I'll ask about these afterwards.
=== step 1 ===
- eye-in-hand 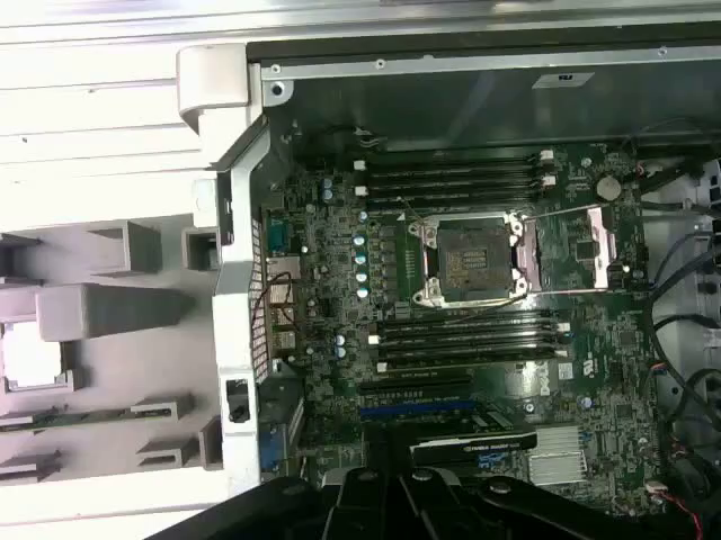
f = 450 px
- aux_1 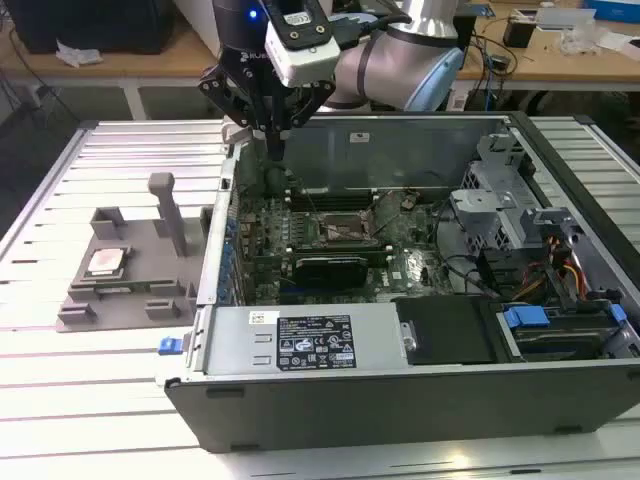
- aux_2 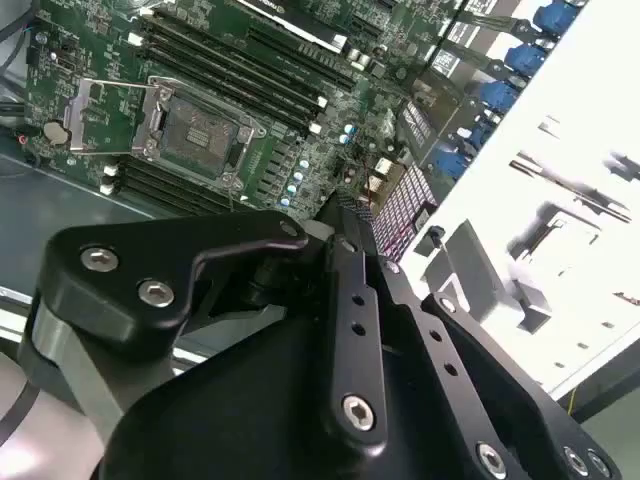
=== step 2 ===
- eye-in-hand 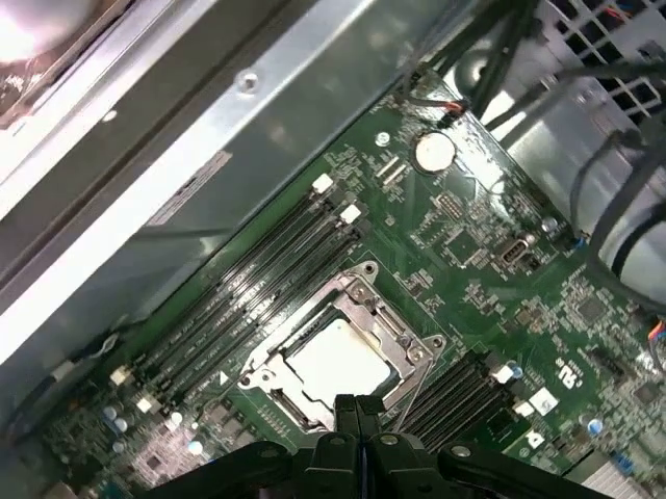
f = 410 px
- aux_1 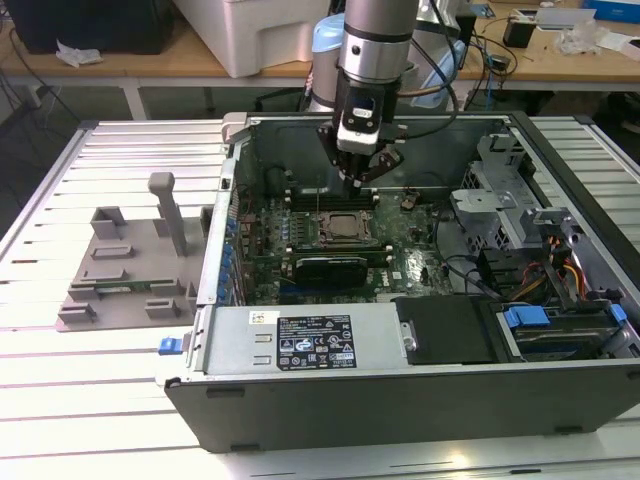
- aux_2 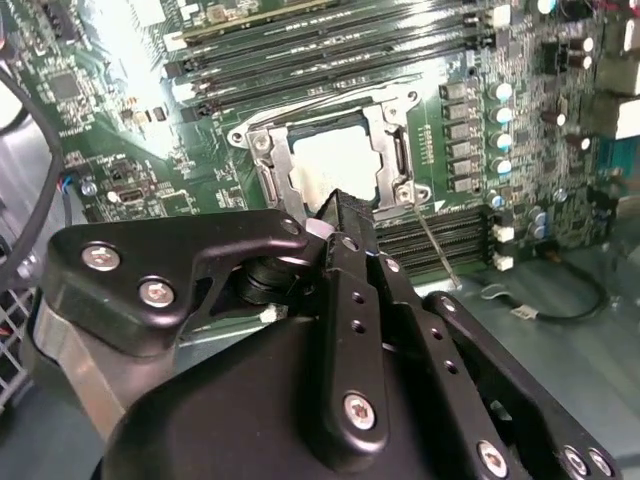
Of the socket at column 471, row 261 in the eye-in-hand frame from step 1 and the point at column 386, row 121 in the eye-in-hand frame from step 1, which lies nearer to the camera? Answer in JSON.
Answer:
{"answer": "point at column 386, row 121 in the eye-in-hand frame from step 1"}
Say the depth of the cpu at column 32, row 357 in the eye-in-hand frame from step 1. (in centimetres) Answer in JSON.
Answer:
{"answer_cm": 34.8}
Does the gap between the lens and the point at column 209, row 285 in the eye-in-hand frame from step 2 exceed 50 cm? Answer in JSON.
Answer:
{"answer": false}
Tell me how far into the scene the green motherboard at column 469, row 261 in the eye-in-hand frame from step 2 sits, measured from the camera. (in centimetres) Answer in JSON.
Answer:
{"answer_cm": 22.6}
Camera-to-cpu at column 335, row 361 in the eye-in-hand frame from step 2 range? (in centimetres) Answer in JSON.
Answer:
{"answer_cm": 22.4}
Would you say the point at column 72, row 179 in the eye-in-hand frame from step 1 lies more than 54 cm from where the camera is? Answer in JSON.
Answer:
{"answer": false}
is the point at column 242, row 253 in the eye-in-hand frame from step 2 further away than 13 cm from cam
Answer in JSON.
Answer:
{"answer": true}
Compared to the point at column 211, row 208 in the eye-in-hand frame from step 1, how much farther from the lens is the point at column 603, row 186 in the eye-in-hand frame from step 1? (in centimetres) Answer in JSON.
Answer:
{"answer_cm": 13.7}
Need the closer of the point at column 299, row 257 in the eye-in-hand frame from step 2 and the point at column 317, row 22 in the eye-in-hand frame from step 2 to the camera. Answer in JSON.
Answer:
{"answer": "point at column 317, row 22 in the eye-in-hand frame from step 2"}
